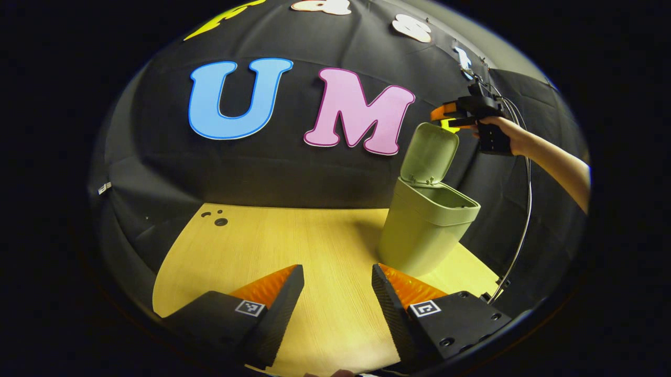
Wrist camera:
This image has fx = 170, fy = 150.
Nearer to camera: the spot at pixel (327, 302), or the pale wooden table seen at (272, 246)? The closer one is the spot at pixel (327, 302).
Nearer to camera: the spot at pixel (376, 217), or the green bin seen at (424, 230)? The closer one is the green bin seen at (424, 230).
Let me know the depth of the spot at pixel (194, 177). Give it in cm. That's 45.5 cm.
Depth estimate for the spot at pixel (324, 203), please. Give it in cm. 69.1 cm.
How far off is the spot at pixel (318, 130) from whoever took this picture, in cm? The depth is 48.6 cm.
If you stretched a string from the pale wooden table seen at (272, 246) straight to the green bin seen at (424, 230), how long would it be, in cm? It comes to 43.6 cm.
